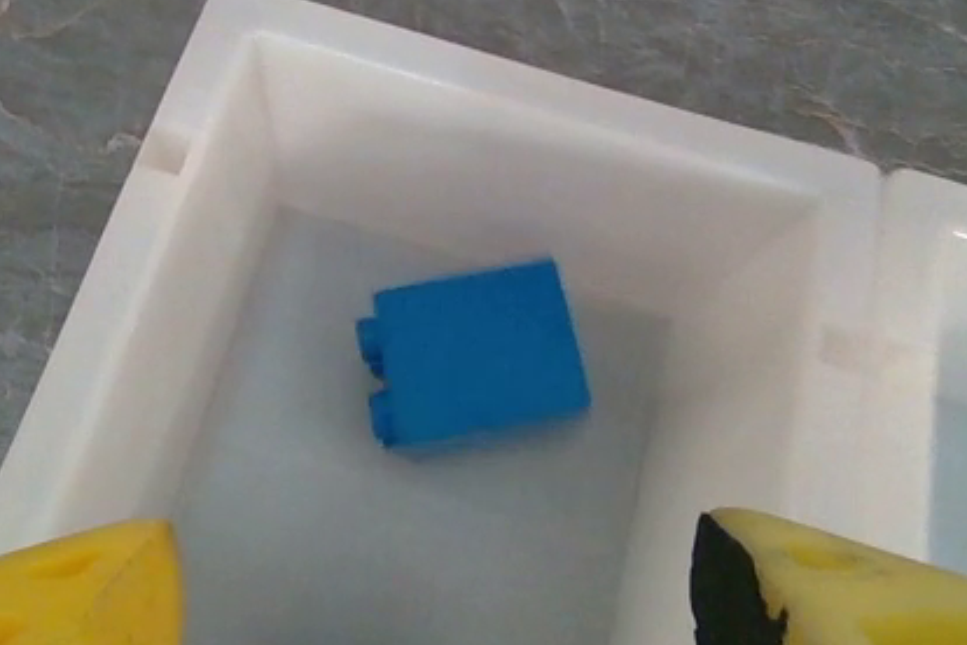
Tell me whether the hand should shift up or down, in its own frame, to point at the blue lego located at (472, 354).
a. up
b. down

b.

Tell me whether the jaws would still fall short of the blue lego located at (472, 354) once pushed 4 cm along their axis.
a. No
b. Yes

b.

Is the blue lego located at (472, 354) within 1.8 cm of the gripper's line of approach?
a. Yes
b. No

b.

